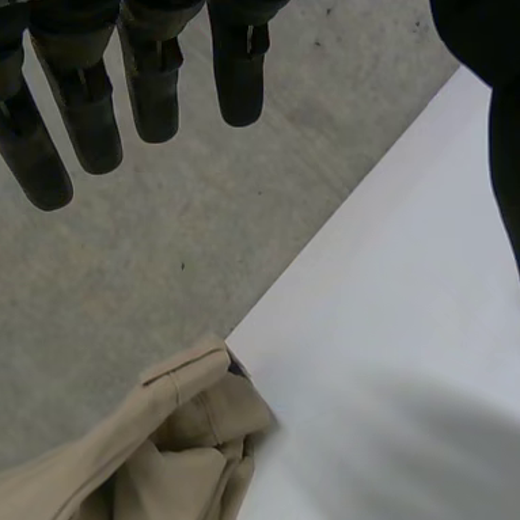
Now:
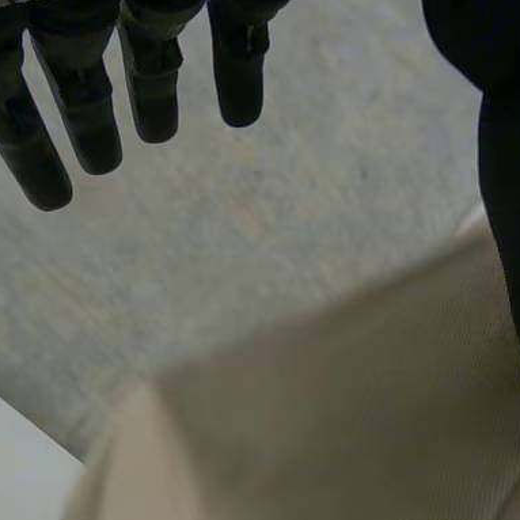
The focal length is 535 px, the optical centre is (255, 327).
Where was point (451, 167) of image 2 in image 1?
[250, 256]
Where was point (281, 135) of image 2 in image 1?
[116, 242]
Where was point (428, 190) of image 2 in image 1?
[233, 274]
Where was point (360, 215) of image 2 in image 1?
[181, 296]
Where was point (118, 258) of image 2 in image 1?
out of view
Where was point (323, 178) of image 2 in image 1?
[151, 271]
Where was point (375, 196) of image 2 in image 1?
[192, 281]
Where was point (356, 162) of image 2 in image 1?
[176, 257]
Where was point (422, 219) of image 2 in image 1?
[230, 295]
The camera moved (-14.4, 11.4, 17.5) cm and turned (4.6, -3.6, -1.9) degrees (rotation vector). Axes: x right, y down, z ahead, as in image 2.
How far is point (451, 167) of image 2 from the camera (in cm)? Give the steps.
In image 1: (250, 256)
Lens distortion: small
Without the rotation = (250, 256) rotated by (-4.6, 3.6, 1.9) degrees = (285, 300)
Shift in x = 285 - 451 = -166 px
Pixels from centre = 285 - 255 = 30 px
Depth = (focal length * move right - pixels from centre * move ahead) / shift = (535 * (-14.4) - 30 * 17.5) / (-166) = (-7704 - 525) / (-166) = -8229 / (-166) = 49.6 cm
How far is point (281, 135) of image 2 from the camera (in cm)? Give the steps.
In image 1: (116, 242)
Lens distortion: small
Without the rotation = (116, 242) rotated by (-4.6, 3.6, 1.9) degrees = (155, 283)
Shift in y = 283 - 135 = 148 px
Pixels from centre = 283 - 327 = -44 px
Depth = (focal length * move down - pixels from centre * move ahead) / shift = (535 * 11.4 - (-44) * 17.5) / 148 = (6099 - (-770)) / 148 = 6869 / 148 = 46.4 cm
